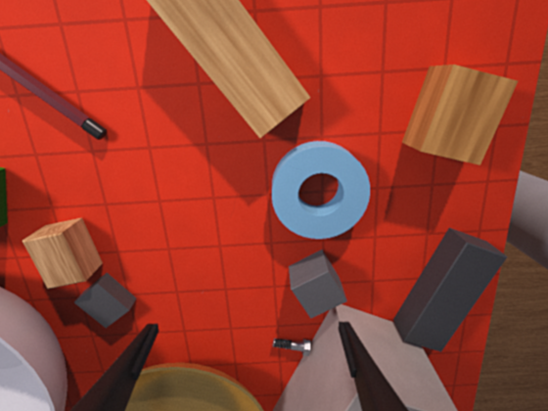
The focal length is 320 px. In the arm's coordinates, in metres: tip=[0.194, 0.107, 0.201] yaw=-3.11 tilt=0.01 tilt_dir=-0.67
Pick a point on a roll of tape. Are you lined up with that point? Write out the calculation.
Roll of tape: at (331, 211)
Where the gripper would land: (258, 218)
Error right in the picture ≈ 0.053 m
Error up in the picture ≈ 0.012 m
Picture right, in the arm's axes = (cos(yaw), sin(yaw)) = (cos(-3.11), sin(-3.11)) = (-1.000, -0.032)
Picture up, in the arm's axes = (-sin(yaw), cos(yaw)) = (0.032, -1.000)
Move = error right × picture right + error up × picture up = 0.053 × (-1.000, -0.032) + 0.012 × (0.032, -1.000) = (-0.053, -0.014) m
New position = tip + move = (0.194, 0.107) + (-0.053, -0.014) = (0.141, 0.093) m
Distance to move = √((-0.053)² + (-0.014)²) = 0.055 m
Lined up (within 0.02 m)? 0.055 ≥ 0.02, so no
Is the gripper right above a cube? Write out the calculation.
Cube: at (316, 284)
Where the gripper would land: (258, 218)
Error right in the picture ≈ 0.043 m
Error up in the picture ≈ -0.038 m
Picture right, in the arm's axes = (cos(yaw), sin(yaw)) = (cos(-3.11), sin(-3.11)) = (-1.000, -0.032)
Picture up, in the arm's axes = (-sin(yaw), cos(yaw)) = (0.032, -1.000)
Move = error right × picture right + error up × picture up = 0.043 × (-1.000, -0.032) + (-0.038) × (0.032, -1.000) = (-0.044, 0.037) m
New position = tip + move = (0.194, 0.107) + (-0.044, 0.037) = (0.150, 0.144) m
Distance to move = √((-0.044)² + 0.037²) = 0.057 m
Lined up (within 0.02 m)? 0.057 ≥ 0.02, so no
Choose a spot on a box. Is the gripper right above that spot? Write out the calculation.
Box: at (333, 384)
Where the gripper would land: (258, 218)
Error right in the picture ≈ 0.054 m
Error up in the picture ≈ -0.103 m
Picture right, in the arm's axes = (cos(yaw), sin(yaw)) = (cos(-3.11), sin(-3.11)) = (-1.000, -0.032)
Picture up, in the arm's axes = (-sin(yaw), cos(yaw)) = (0.032, -1.000)
Move = error right × picture right + error up × picture up = 0.054 × (-1.000, -0.032) + (-0.103) × (0.032, -1.000) = (-0.057, 0.101) m
New position = tip + move = (0.194, 0.107) + (-0.057, 0.101) = (0.137, 0.208) m
Distance to move = √((-0.057)² + 0.101²) = 0.116 m
Lined up (within 0.02 m)? 0.116 ≥ 0.02, so no
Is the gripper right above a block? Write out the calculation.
Block: at (221, 37)
Where the gripper would land: (258, 218)
Error right in the picture ≈ -0.017 m
Error up in the picture ≈ 0.126 m
Picture right, in the arm's axes = (cos(yaw), sin(yaw)) = (cos(-3.11), sin(-3.11)) = (-1.000, -0.032)
Picture up, in the arm's axes = (-sin(yaw), cos(yaw)) = (0.032, -1.000)
Move = error right × picture right + error up × picture up = -0.017 × (-1.000, -0.032) + 0.126 × (0.032, -1.000) = (0.021, -0.125) m
New position = tip + move = (0.194, 0.107) + (0.021, -0.125) = (0.215, -0.018) m
Distance to move = √(0.021² + (-0.125)²) = 0.127 m
Lined up (within 0.02 m)? 0.127 ≥ 0.02, so no
